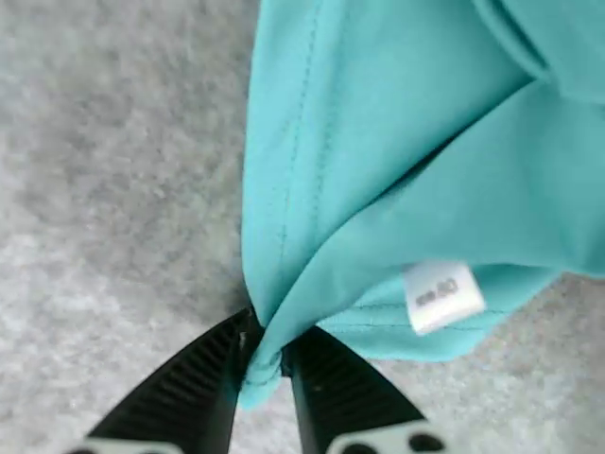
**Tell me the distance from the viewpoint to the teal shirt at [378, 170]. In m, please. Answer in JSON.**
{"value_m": 0.101}

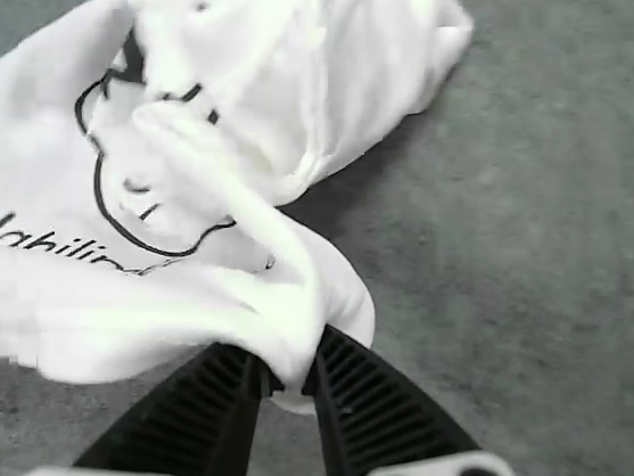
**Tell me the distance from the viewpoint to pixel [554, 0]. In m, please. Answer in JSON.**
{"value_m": 0.220}

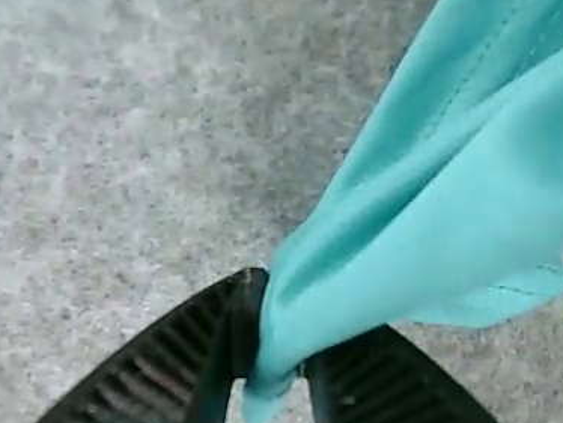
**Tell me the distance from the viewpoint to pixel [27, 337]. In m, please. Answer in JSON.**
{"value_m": 0.148}

